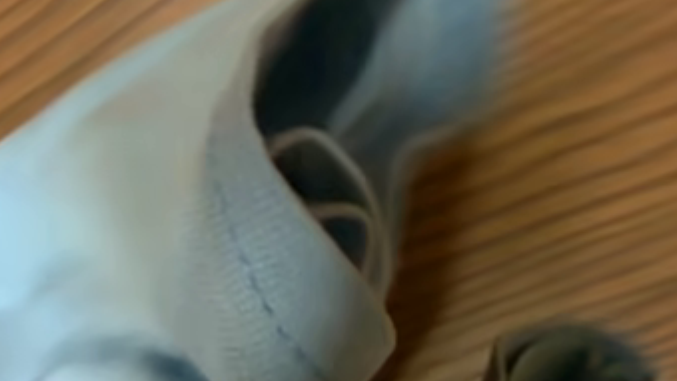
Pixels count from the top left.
Camera-to-surface at (666, 266) range? (in cm)
21 cm

camera to the surface at (220, 56) distance pls
(in cm)
21 cm

Let me know the depth of the surface at (618, 156). (in cm)
21 cm

How far does the surface at (364, 168) lie from the point of view of this shot? (in cm)
21 cm

I want to know how far the surface at (622, 306) is from the camera. (in cm)
21 cm

i need the depth for the surface at (480, 80)
(in cm)
21 cm

Depth of the surface at (30, 90) from the viewer? (in cm)
22 cm

